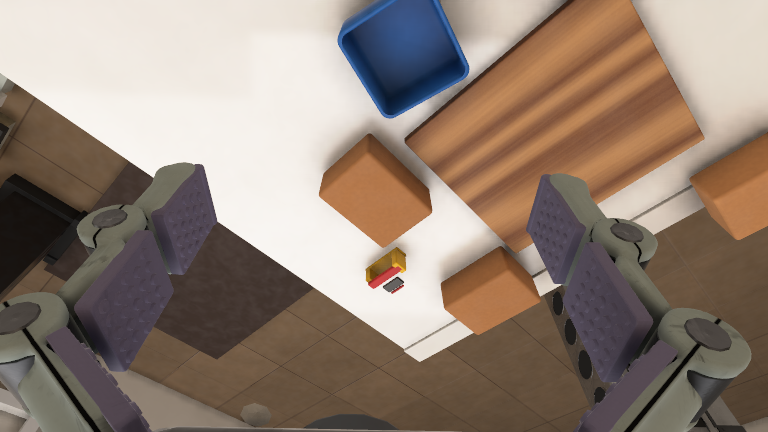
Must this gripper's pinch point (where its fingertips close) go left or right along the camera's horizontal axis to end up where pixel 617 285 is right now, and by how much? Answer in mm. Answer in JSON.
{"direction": "right", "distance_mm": 56}

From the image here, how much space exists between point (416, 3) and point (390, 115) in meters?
0.102

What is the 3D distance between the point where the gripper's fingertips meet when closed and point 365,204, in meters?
0.317

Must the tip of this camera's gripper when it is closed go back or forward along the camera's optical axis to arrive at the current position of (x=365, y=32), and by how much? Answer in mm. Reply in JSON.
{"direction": "forward", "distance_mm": 257}

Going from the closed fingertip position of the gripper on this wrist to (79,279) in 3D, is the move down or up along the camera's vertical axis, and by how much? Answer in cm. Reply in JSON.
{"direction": "down", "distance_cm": 2.0}

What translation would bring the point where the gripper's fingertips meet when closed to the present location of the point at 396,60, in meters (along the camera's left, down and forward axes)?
(-0.016, -0.146, 0.272)

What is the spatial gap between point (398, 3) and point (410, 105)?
92 mm

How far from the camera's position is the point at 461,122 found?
0.441m

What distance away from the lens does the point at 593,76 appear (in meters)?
0.413

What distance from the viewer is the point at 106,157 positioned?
57.81 inches

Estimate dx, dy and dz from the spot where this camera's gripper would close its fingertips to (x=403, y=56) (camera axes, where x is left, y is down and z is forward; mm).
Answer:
(-23, -149, 270)

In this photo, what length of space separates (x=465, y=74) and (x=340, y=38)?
114 millimetres

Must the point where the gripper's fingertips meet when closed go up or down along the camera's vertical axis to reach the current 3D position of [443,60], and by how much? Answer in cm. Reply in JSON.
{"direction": "up", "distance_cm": 14.6}

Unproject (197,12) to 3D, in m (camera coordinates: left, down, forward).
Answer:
(0.174, -0.189, 0.391)

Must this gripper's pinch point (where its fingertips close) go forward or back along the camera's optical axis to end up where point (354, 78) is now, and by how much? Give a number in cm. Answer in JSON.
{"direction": "forward", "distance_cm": 28.7}

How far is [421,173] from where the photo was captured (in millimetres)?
491

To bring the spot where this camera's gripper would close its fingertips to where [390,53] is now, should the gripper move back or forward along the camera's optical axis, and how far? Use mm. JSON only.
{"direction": "forward", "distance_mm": 268}

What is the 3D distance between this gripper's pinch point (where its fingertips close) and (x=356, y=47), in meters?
0.305

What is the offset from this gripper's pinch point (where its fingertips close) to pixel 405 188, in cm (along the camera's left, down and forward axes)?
(-2.6, -2.3, 30.6)

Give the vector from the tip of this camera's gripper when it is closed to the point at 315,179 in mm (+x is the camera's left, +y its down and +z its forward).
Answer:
(77, -37, 357)
